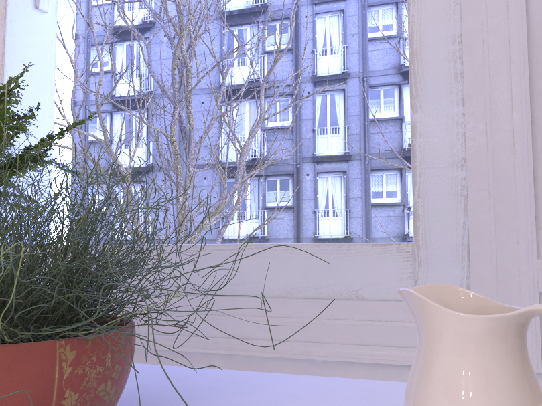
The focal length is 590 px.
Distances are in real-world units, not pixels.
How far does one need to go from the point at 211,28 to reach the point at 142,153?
1251 millimetres

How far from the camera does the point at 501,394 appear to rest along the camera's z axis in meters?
0.43

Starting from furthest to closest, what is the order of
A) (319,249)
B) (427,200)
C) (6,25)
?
(6,25) → (319,249) → (427,200)

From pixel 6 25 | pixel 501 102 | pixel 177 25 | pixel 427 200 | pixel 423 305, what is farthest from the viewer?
pixel 177 25

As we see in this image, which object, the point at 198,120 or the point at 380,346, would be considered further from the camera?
the point at 198,120

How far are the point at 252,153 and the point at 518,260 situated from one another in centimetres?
396

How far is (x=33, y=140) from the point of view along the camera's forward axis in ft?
5.31

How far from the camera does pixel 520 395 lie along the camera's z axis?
1.42 feet

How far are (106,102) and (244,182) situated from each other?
256 cm

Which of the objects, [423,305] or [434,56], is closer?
[423,305]

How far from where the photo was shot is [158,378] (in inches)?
33.5

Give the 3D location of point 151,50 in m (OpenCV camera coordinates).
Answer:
(-1.07, -1.37, 5.33)

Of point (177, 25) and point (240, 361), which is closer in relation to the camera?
point (240, 361)

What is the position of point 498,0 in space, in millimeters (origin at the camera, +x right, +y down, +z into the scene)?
(411, -366, 1045)

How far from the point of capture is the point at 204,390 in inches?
30.6

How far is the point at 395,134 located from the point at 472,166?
11.4 ft

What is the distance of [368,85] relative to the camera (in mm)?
4563

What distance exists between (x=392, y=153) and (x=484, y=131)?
3463mm

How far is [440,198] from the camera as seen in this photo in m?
1.10

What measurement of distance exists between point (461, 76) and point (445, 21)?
0.11 metres

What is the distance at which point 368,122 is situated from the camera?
179 inches

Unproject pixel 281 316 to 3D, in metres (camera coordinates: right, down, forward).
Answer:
(0.02, 0.22, 1.17)

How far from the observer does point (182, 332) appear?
4.09 ft
